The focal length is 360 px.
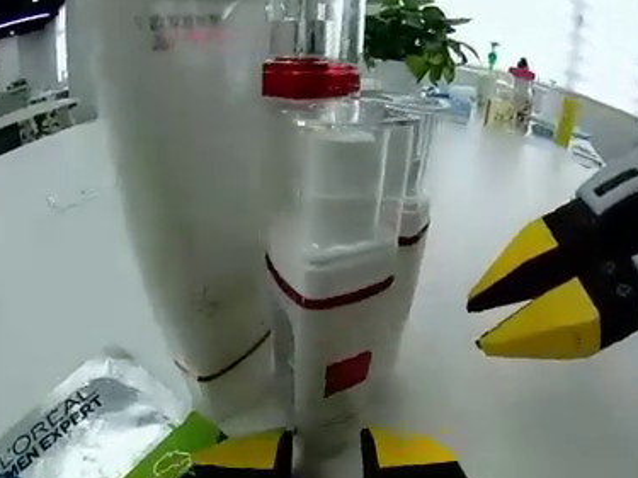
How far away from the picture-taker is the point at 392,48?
83.6 cm

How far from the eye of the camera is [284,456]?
0.285 ft

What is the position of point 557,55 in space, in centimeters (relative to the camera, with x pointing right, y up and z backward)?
(133.4, 107.1, -150.9)

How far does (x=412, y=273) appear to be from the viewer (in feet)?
0.394

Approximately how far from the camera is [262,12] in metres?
0.089

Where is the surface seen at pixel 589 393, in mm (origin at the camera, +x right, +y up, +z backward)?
(147, -80, -140)

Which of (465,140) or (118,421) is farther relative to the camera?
(465,140)

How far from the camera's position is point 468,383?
0.504ft

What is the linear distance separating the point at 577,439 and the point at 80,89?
2.836 meters

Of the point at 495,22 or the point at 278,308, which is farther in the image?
the point at 495,22

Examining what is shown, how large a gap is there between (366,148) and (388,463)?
7.4 centimetres

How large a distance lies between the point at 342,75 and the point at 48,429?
7.46 inches

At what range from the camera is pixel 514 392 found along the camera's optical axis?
147 millimetres

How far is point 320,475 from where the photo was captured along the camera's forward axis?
113mm

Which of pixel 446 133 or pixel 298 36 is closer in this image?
pixel 298 36

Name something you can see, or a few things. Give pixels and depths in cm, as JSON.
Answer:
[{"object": "tall white tube", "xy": [177, 123], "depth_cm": 7.6}, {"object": "potted plant", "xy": [415, 31], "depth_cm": 81.7}, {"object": "red collar", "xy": [313, 75], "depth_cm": 10.7}]

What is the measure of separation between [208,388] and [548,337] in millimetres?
123

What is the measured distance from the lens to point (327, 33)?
110mm
